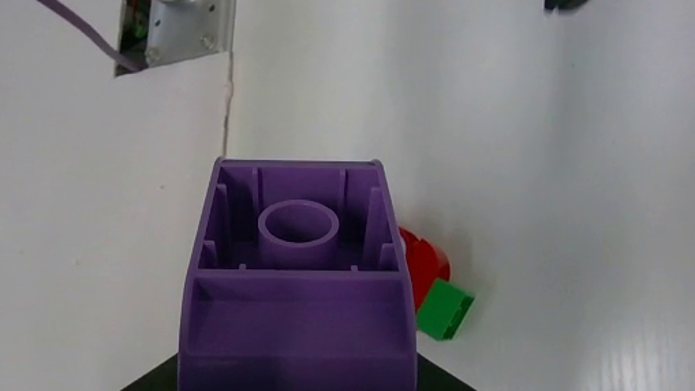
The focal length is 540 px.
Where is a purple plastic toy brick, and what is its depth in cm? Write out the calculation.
Pixel: (298, 349)
Edge pixels: (183, 306), (413, 306)
Apparent span = 413 - 183 = 230 px
Real span ≈ 3.2 cm
Depth = focal length · real span / apparent span = 540 · 3.2 / 230 = 7.5 cm
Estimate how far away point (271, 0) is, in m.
0.432
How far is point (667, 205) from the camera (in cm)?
28.5
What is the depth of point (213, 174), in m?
0.096
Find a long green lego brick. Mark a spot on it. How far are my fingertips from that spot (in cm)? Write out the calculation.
Where the fingertips would meet: at (296, 328), depth ≈ 14.9 cm
Long green lego brick: at (443, 311), depth ≈ 30.3 cm
Forward = object depth - fingertip depth = 30.3 - 14.9 = 15.4 cm
Right of the fingertips ≈ 8.0 cm
Down from the fingertips ≈ 1.3 cm
Straight-line distance = √(forward² + right² + down²) = √(15.4² + 8.0² + 1.3²) = 17.4 cm
